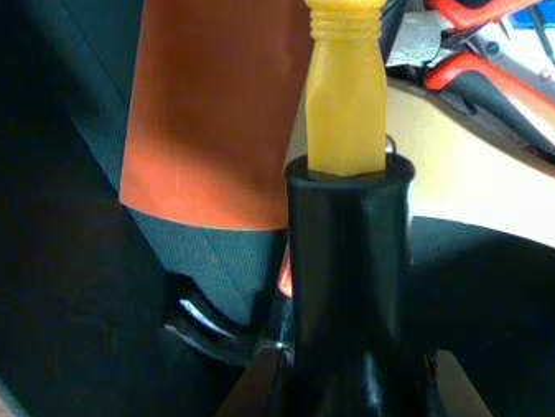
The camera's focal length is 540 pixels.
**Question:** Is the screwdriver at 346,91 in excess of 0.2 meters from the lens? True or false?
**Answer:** false

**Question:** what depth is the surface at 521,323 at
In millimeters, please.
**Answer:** Depth: 172 millimeters.

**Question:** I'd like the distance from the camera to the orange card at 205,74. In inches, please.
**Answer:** Estimated at 6.0 inches.

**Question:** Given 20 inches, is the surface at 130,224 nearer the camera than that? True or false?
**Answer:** true

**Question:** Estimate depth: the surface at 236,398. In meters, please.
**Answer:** 0.077 meters or so.

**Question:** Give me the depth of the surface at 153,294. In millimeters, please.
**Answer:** The depth is 176 millimeters.

